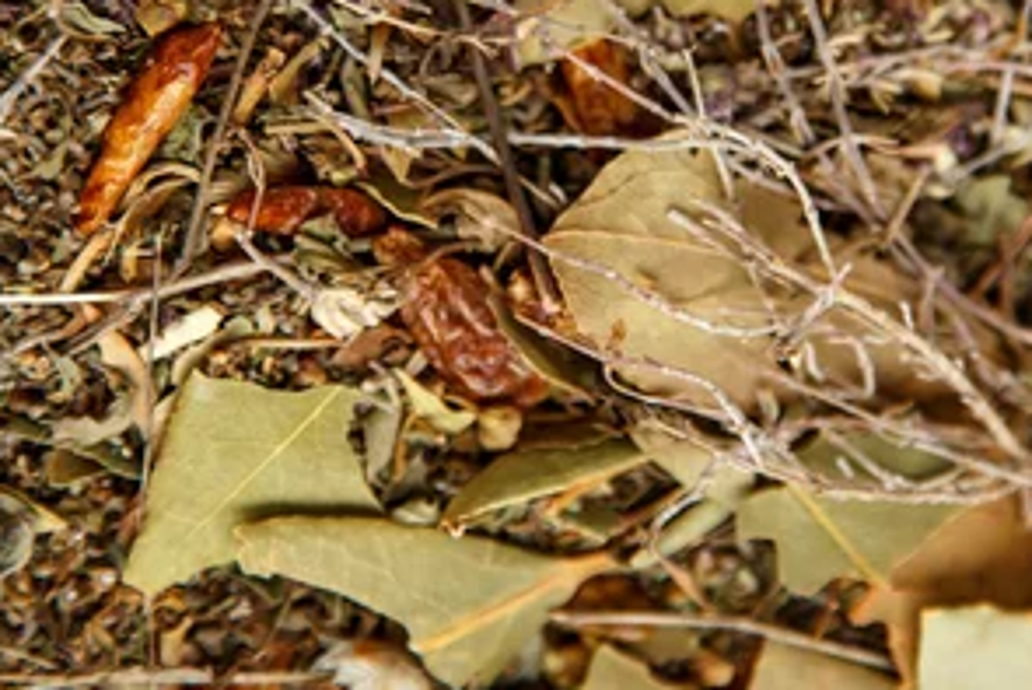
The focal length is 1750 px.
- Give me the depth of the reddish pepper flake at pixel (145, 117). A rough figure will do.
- 15 cm
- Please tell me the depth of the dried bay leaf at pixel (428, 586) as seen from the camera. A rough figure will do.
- 16 cm
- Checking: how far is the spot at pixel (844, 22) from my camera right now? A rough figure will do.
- 16 cm
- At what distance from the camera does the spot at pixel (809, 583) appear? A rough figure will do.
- 16 cm
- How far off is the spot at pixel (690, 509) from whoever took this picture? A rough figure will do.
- 16 cm
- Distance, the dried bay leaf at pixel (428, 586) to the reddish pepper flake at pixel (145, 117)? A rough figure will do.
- 5 cm
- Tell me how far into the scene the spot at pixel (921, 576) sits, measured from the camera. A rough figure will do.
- 16 cm
